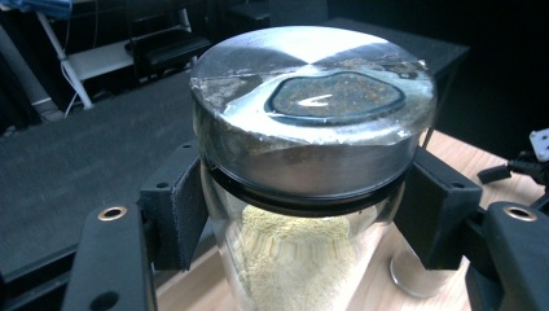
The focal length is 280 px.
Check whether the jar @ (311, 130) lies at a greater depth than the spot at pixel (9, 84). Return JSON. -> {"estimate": false}
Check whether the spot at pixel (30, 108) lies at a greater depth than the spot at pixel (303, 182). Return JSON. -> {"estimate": true}
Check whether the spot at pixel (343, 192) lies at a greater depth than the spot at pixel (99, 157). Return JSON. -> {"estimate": false}
